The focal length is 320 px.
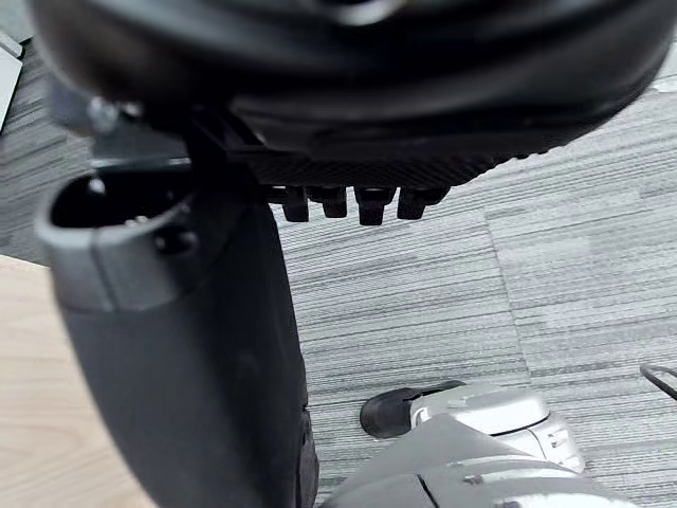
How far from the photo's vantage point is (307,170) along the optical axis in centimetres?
6.8

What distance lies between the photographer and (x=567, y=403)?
50.4cm

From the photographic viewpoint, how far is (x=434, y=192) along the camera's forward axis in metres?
0.112

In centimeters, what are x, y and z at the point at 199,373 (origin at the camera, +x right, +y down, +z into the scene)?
(-2.3, 1.8, 5.0)

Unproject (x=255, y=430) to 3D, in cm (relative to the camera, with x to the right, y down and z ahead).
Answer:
(-1.7, 3.3, 6.0)

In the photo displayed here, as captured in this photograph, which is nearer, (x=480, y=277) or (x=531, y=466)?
(x=531, y=466)

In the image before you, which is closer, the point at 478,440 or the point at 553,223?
the point at 478,440

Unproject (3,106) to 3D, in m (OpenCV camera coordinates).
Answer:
(-1.150, -0.503, 1.047)

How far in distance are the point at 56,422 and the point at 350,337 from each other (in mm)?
428

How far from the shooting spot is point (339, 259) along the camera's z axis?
2.158 ft

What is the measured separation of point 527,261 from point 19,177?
1423 millimetres

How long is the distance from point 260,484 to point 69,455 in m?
0.491

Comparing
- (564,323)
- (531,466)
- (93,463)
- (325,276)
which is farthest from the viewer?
(325,276)

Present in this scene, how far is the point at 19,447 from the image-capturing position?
1.095ft

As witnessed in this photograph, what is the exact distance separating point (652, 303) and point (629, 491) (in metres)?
0.286

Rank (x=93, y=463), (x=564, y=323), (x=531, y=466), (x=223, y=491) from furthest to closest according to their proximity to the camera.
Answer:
(x=564, y=323) → (x=93, y=463) → (x=531, y=466) → (x=223, y=491)

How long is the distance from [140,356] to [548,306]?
0.625m

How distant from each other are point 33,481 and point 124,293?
0.496 m

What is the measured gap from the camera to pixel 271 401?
0.063 meters

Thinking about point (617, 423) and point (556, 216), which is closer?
point (617, 423)

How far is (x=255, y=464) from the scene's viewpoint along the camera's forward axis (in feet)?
0.205

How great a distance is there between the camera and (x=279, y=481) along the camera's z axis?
6.9 centimetres

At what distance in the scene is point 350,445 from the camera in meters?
0.564
